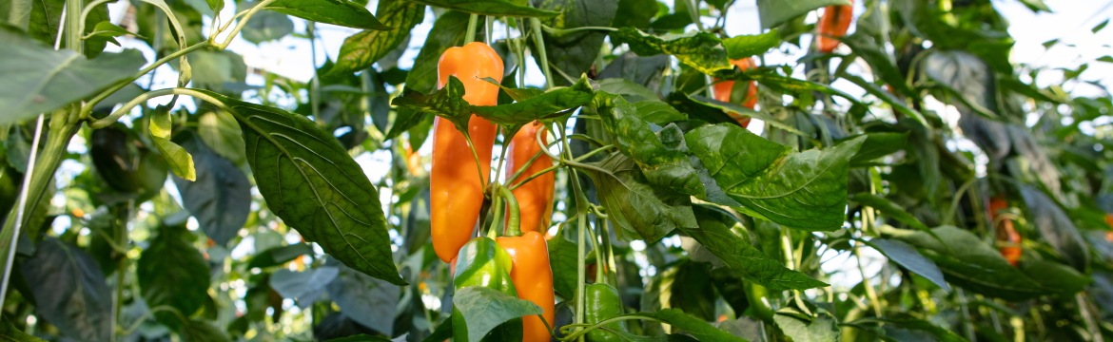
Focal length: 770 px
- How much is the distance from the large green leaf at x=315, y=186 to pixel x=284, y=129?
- 4.6 cm
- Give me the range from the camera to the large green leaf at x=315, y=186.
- The large green leaf at x=315, y=186 sits about 54.1 cm away.
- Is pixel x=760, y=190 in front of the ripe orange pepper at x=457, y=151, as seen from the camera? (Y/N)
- Y.
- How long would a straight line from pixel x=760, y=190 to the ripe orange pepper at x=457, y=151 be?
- roughly 21.6 cm
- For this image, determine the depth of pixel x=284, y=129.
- Somewhere near 52.2 cm.
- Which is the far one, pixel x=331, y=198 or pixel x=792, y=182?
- Pixel x=331, y=198 is deeper.
